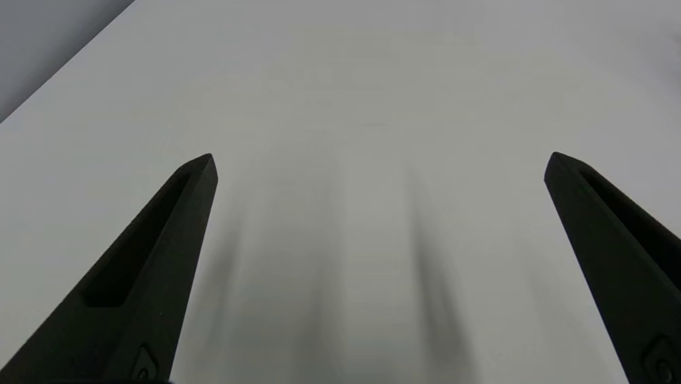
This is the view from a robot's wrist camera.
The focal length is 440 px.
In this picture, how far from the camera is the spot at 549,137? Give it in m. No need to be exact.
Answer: 0.31 m
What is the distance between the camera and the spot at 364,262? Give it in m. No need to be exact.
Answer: 0.23 m
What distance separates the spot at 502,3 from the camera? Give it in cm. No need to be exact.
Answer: 52 cm
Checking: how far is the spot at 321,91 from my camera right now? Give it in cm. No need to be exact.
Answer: 36 cm
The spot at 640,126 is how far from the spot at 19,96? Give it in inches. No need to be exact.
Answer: 19 in
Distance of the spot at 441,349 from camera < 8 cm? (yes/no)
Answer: no
